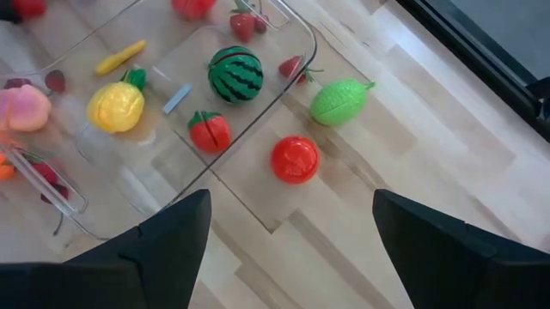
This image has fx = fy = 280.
Question: A person faces the camera. To push the striped watermelon toward the green fruit at pixel (339, 103), which way should they slide it, their left or right?
Answer: Left.

Question: Is the left half of the image free of the red strawberry at pixel (62, 189)?
Answer: No.

Question: As a shutter curtain closes across the frame starting from the right, which is hidden last, the green fruit at pixel (339, 103) or the red strawberry at pixel (62, 189)?
Answer: The red strawberry.

